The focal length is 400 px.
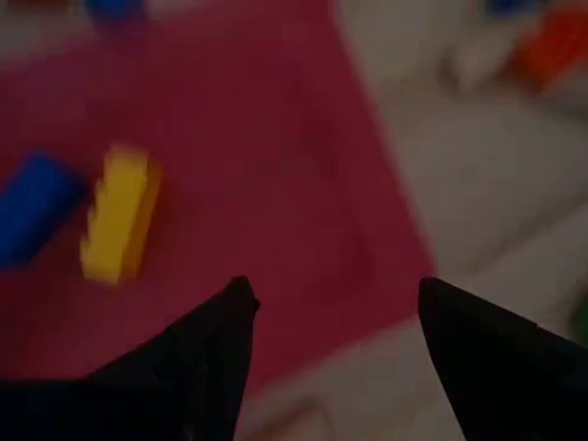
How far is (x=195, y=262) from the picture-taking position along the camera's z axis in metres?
0.252

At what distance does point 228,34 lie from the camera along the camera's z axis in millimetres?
252

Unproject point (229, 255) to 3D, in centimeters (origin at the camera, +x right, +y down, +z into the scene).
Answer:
(-4.1, 2.2, 25.4)

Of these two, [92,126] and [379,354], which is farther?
[379,354]

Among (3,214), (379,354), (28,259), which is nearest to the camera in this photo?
(3,214)

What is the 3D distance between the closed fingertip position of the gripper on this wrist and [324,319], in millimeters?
158

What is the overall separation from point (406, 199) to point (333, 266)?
0.065 metres

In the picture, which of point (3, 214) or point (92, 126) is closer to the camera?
point (3, 214)

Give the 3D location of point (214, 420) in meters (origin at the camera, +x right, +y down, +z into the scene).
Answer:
(-0.015, 0.037, 0.074)

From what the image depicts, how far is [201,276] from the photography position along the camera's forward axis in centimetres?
25.2

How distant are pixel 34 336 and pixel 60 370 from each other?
0.086 feet

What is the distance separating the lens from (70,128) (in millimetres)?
243

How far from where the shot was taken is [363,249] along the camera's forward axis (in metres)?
0.262

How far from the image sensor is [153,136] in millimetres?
248

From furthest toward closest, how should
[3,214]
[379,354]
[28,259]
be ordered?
[379,354]
[28,259]
[3,214]

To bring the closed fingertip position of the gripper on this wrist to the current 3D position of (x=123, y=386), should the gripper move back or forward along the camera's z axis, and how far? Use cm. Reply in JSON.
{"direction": "back", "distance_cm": 6.7}

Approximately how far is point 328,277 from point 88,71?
0.645 ft

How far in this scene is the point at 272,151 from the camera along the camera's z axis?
0.839ft

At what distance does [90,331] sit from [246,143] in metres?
0.152

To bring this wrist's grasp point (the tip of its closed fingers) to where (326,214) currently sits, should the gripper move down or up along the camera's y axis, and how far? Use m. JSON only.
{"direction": "up", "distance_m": 0.024}

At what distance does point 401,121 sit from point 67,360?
0.261m

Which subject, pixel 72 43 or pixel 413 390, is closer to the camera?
pixel 72 43

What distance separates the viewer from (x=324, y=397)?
263 millimetres

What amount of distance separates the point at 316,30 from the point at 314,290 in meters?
0.170

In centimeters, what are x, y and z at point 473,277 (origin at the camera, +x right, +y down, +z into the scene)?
(12.5, 4.0, 27.2)

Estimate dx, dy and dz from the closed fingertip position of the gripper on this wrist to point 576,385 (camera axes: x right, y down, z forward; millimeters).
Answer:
(26, 3, -56)

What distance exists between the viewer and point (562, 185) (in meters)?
0.277
